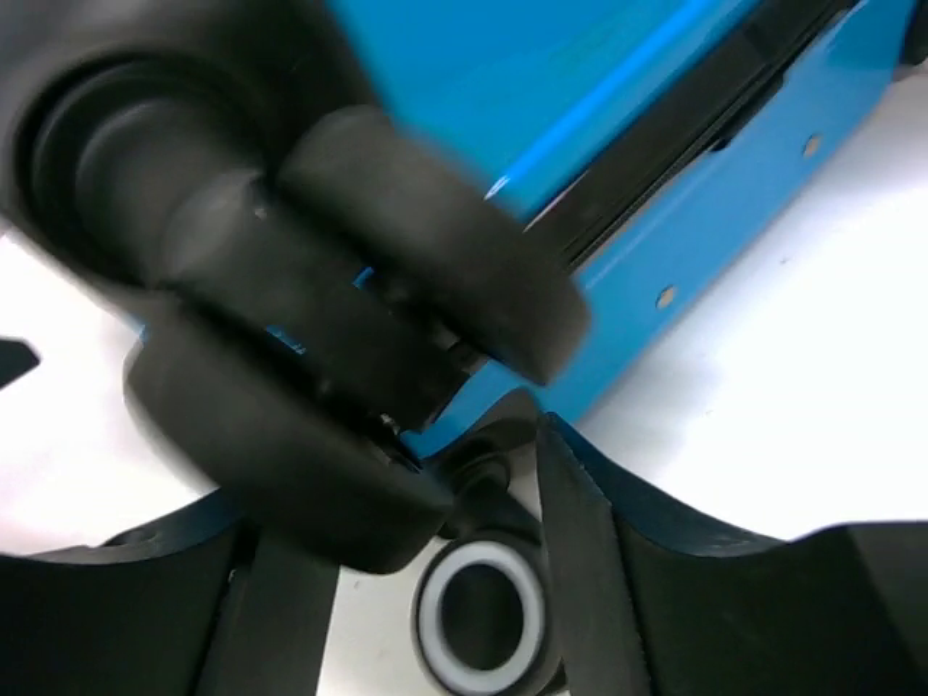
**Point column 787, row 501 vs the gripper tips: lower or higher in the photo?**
lower

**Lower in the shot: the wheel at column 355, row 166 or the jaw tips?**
the jaw tips

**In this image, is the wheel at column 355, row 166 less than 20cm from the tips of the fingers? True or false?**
true

